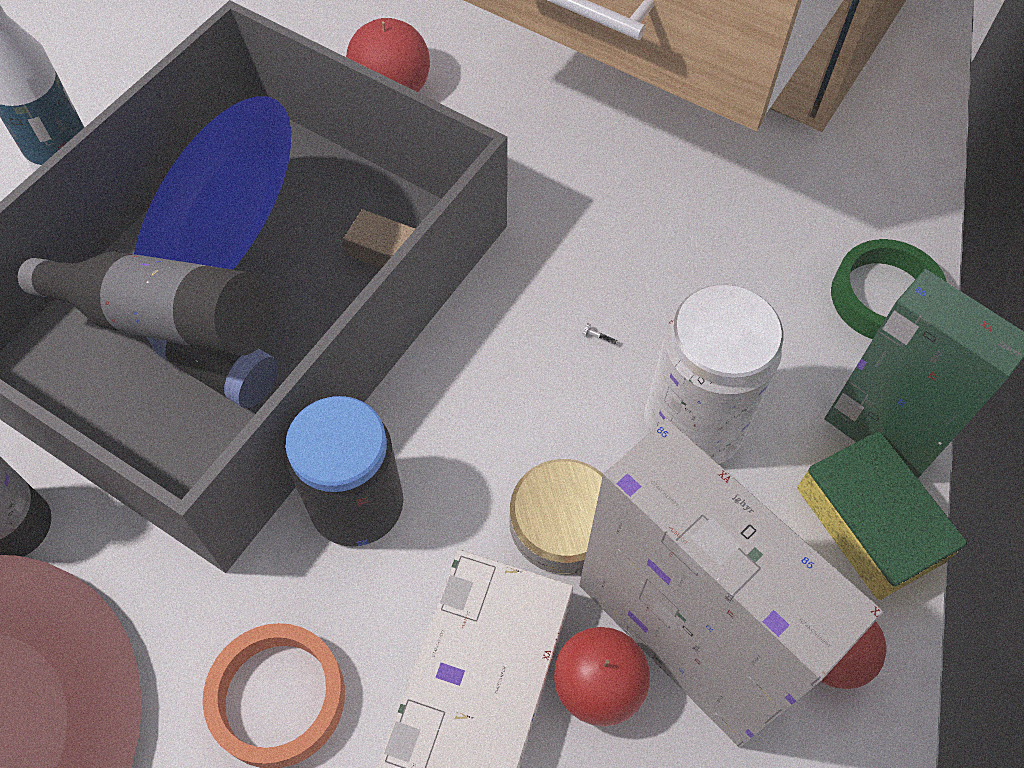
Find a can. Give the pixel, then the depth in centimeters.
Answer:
(555, 514), 76.4 centimeters

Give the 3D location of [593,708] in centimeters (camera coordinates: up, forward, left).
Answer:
(-21.9, 68.0, -5.5)

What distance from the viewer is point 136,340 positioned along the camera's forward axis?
34.38 inches

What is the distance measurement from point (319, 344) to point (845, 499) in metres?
0.41

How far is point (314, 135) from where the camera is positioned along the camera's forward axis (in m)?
0.99

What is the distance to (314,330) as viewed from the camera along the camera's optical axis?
0.88 m

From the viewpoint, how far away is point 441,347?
87.6 cm

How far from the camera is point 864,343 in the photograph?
0.88 meters

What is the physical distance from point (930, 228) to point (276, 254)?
60.9cm

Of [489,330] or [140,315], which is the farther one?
[489,330]

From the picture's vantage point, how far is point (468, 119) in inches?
33.23

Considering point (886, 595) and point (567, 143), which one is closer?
point (886, 595)

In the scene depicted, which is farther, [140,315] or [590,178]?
[590,178]

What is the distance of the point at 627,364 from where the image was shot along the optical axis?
2.851ft

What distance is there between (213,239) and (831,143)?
0.60 metres

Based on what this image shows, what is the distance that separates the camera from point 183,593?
30.23 inches

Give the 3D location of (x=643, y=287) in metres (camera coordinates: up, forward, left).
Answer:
(0.087, 0.908, -0.119)

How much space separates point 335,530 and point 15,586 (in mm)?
245
